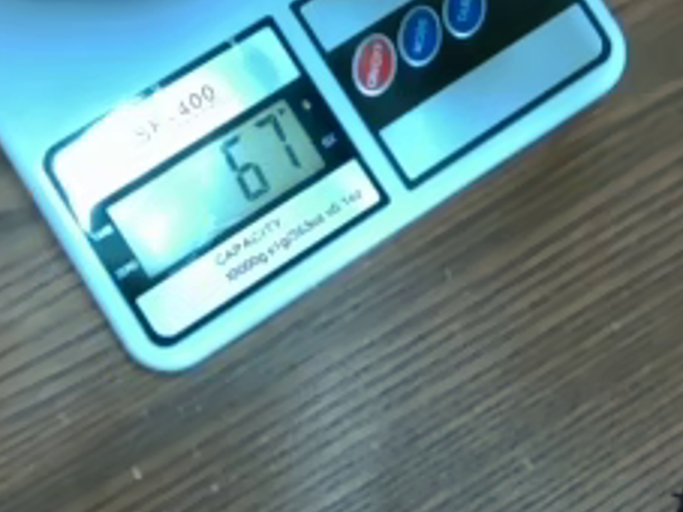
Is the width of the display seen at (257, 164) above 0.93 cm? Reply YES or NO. YES
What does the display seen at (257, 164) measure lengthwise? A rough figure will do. Somewhere around 5 cm.
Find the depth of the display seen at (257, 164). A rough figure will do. The display seen at (257, 164) sits about 24 cm away.
